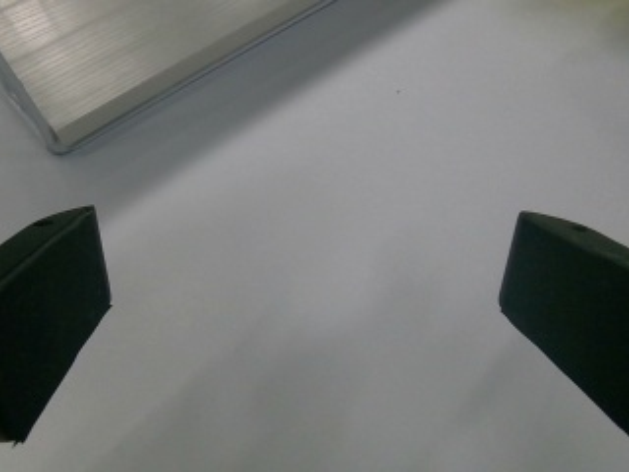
distance from camera to the spot at pixel x=101, y=276 ... 8.7 cm
closer to viewer the spot at pixel x=16, y=34 vs the spot at pixel x=173, y=266 ... The spot at pixel x=173, y=266
depth of the spot at pixel x=56, y=38 ... 20.9 cm
camera range to the spot at pixel x=260, y=250 ... 15.6 cm
3D distance between the spot at pixel x=260, y=250 and the spot at pixel x=101, y=276 ... 7.3 cm
the spot at pixel x=574, y=447 range from camera ... 12.1 cm
